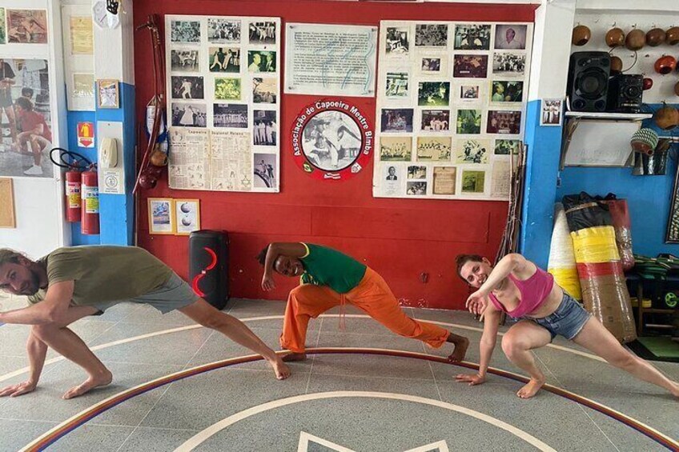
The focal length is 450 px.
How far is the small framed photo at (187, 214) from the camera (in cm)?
488.3
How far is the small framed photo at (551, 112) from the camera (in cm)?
430.1
